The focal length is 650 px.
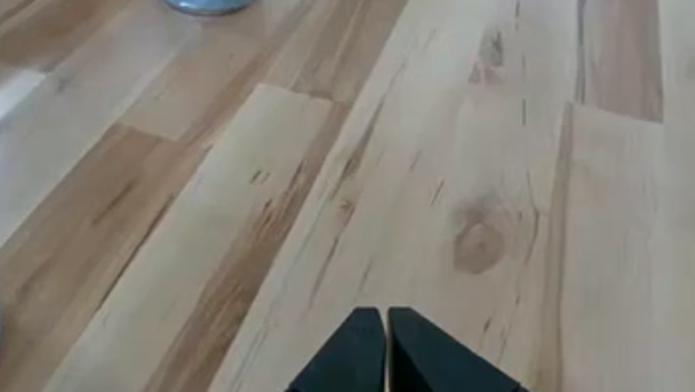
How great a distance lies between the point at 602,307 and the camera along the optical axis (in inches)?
8.51

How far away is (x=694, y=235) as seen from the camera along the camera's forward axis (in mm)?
244

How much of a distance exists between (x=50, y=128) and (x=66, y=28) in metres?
0.076

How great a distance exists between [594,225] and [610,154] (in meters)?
0.046

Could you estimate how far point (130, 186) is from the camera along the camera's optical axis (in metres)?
0.238

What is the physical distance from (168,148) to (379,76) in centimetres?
10.4

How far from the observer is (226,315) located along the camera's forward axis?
20.1 cm

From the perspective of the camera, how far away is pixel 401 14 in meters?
0.342

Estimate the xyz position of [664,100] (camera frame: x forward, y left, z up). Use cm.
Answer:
(30.5, -14.7, 4.4)

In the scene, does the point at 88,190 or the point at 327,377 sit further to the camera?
the point at 88,190

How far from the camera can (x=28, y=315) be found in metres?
0.195

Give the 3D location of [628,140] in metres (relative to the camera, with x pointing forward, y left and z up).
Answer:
(0.282, -0.120, 0.024)

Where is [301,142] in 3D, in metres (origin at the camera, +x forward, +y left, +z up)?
(0.264, 0.019, 0.022)

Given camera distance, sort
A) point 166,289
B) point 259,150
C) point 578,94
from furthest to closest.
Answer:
point 578,94
point 259,150
point 166,289

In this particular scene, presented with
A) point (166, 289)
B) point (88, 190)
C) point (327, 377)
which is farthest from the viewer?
point (88, 190)

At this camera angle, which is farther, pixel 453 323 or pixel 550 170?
pixel 550 170

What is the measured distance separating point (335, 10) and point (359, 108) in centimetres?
8.2

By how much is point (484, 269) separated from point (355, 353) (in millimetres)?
147

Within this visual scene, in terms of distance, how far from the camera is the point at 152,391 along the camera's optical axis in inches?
7.11

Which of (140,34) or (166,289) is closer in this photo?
(166,289)

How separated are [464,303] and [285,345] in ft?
0.199

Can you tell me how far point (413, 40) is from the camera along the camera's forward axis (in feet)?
1.068

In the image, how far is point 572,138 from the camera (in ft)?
0.918
